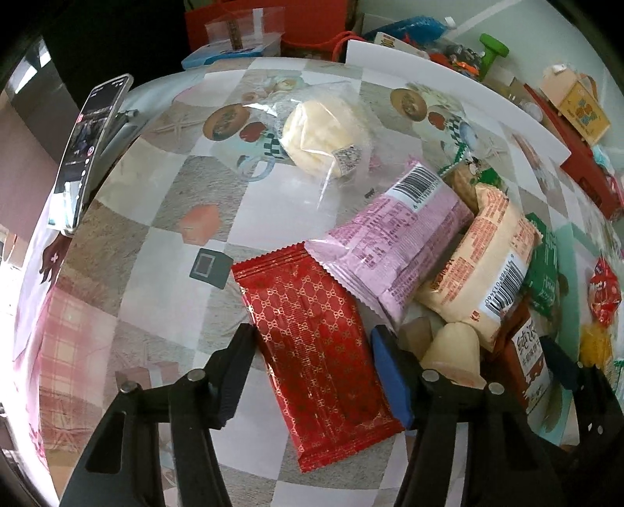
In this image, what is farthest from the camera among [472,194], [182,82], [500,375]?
[182,82]

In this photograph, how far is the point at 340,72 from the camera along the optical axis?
18.8 cm

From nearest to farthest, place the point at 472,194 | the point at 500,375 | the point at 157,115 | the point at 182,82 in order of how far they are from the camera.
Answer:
the point at 500,375 < the point at 472,194 < the point at 157,115 < the point at 182,82

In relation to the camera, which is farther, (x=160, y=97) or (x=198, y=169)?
(x=160, y=97)

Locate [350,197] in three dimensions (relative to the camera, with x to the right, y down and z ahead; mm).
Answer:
(25, -46, 149)

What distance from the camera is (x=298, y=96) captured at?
0.379ft

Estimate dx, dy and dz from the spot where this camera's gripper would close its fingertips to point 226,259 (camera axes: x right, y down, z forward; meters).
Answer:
(-0.049, -0.040, 0.004)

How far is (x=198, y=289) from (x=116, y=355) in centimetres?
7.5

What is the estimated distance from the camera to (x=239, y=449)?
101 millimetres

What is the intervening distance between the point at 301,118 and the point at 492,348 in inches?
6.89

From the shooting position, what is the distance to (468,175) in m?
0.141

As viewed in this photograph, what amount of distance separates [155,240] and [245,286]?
0.077 m

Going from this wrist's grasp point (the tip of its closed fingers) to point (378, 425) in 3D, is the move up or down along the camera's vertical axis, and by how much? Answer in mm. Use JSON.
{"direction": "down", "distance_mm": 45}

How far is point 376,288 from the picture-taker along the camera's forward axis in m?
0.108

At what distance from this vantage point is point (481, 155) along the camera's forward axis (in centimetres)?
17.3

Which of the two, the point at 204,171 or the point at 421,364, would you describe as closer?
the point at 421,364

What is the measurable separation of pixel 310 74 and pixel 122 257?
0.236m

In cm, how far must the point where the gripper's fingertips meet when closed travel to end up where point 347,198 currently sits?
8.5

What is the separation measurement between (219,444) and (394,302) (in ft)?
0.405

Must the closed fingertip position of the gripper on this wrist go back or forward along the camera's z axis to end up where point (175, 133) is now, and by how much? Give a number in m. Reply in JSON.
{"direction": "forward", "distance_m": 0.030}

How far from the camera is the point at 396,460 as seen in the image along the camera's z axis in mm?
100

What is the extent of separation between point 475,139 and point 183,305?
0.295 m

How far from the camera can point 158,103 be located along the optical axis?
7.54 inches

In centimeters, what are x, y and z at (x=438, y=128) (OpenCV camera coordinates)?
(12.1, -13.3, 17.7)

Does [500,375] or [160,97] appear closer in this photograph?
[500,375]

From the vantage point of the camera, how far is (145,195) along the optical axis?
0.140 metres

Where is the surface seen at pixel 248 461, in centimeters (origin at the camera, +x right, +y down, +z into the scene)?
(-3.5, 10.9, 9.9)
